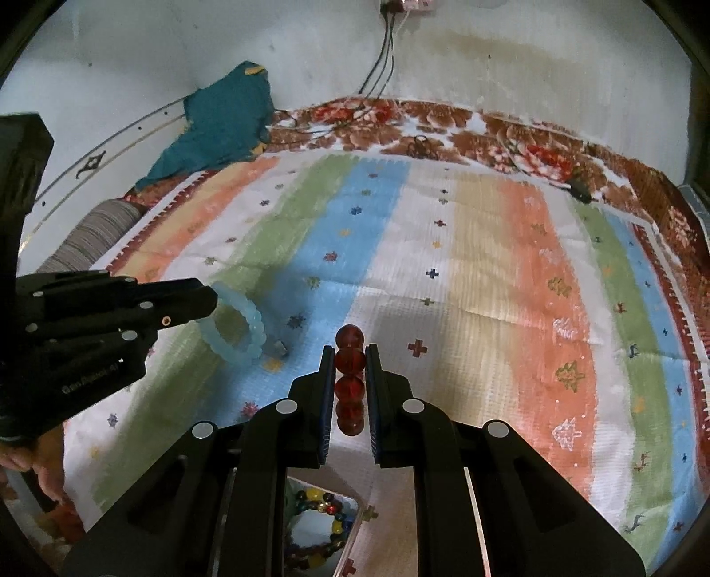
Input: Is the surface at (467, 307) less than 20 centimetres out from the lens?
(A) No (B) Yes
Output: (A)
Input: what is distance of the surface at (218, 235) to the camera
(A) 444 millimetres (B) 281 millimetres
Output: (A)
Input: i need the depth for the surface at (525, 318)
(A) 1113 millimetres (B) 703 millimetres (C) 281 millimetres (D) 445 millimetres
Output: (C)
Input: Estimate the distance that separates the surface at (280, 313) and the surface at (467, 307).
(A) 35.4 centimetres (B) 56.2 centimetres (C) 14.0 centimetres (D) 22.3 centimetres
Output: (D)
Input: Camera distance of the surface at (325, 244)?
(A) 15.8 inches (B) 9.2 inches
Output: (A)
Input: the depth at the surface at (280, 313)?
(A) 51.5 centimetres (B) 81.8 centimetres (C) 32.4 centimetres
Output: (C)
